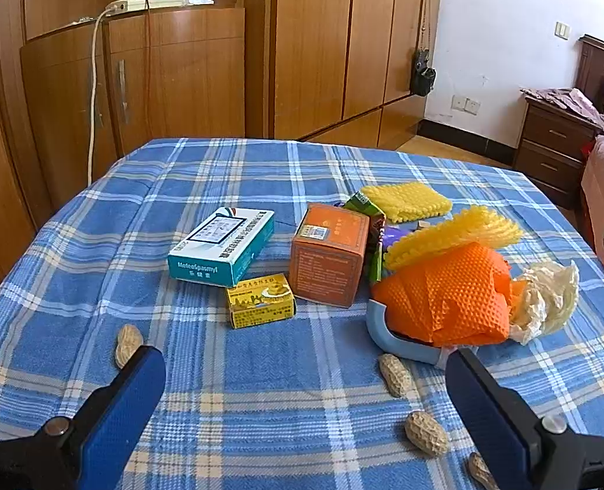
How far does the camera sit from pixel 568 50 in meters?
1.413

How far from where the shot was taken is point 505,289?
7.55 inches

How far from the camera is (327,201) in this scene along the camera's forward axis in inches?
13.99

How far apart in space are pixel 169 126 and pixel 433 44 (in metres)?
1.810

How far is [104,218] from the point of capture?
306mm

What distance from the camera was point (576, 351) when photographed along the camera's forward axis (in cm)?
20.3

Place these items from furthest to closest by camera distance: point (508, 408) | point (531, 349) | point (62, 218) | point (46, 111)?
1. point (46, 111)
2. point (62, 218)
3. point (531, 349)
4. point (508, 408)

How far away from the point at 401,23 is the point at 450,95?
81.9 cm

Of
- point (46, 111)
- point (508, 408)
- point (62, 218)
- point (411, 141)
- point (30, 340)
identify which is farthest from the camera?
point (411, 141)

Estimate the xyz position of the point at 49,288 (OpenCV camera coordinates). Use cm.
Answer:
(-19.6, 3.3, 22.8)

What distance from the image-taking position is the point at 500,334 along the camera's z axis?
165 mm

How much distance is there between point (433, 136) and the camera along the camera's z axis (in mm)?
2185

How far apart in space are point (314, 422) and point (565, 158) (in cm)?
197.3

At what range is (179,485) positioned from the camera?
0.446ft

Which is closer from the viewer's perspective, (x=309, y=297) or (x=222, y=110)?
(x=309, y=297)

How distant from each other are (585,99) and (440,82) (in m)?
0.933

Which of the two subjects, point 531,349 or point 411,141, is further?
point 411,141

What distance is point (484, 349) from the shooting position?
0.210 m

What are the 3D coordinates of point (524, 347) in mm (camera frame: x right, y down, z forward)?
(157, 72, 211)

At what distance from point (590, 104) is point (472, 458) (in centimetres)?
210.3

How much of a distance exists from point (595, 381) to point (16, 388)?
0.389m

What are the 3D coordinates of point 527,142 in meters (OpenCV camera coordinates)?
(1.185, -0.547, 1.569)

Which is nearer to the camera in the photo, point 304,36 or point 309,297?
point 309,297
